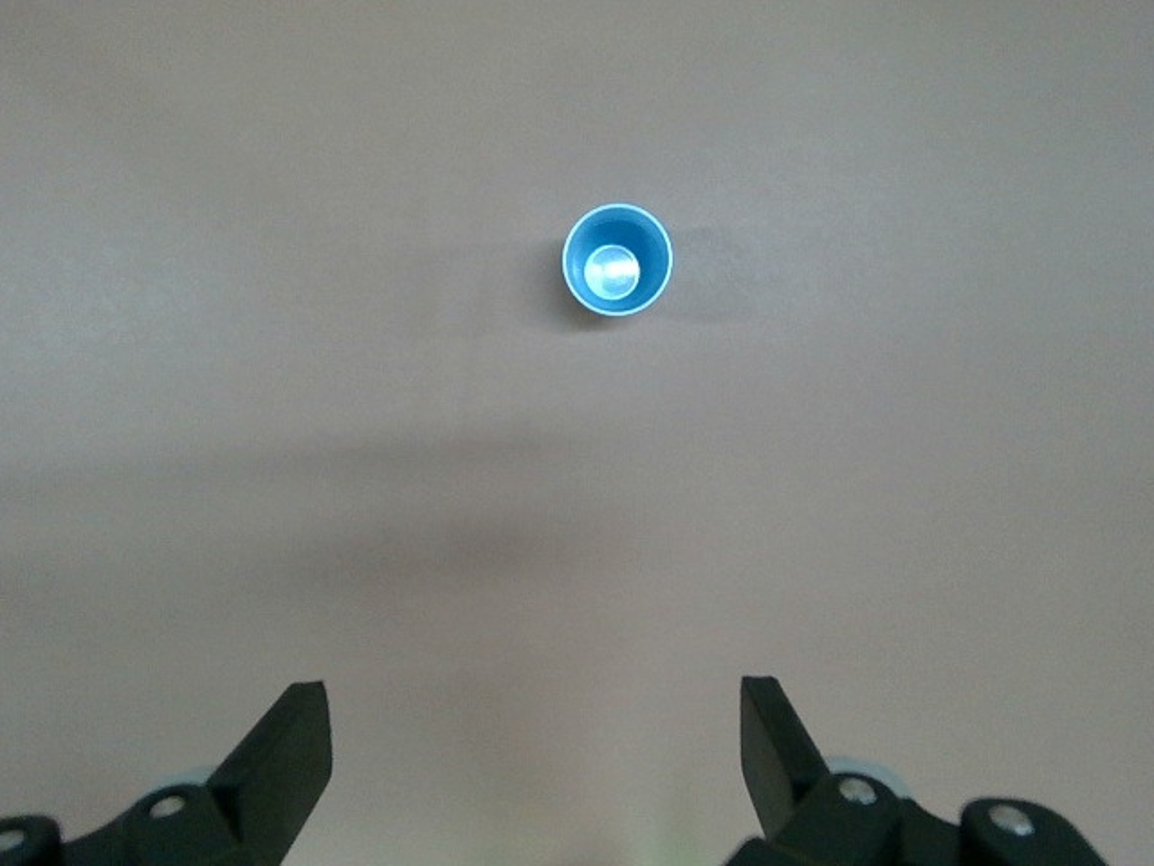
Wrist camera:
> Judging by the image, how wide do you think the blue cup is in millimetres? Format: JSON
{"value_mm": 85}
